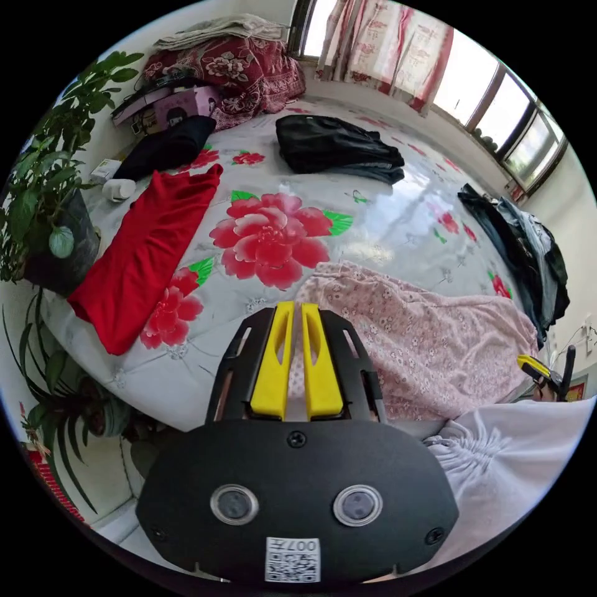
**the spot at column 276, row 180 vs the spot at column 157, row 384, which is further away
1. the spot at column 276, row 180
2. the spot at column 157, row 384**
1

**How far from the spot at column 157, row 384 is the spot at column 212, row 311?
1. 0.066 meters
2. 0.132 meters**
2

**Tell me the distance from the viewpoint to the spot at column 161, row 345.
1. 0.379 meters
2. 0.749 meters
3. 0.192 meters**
3

